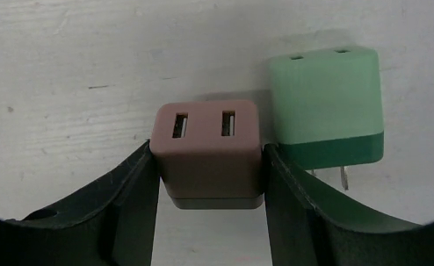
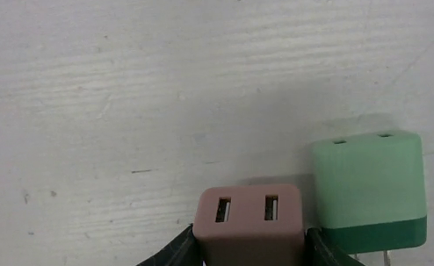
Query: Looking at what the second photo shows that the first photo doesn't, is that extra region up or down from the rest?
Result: Up
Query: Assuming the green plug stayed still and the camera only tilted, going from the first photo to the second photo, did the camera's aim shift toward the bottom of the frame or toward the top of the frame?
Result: Toward the top of the frame
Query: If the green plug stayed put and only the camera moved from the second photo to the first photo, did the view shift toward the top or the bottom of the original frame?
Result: The bottom
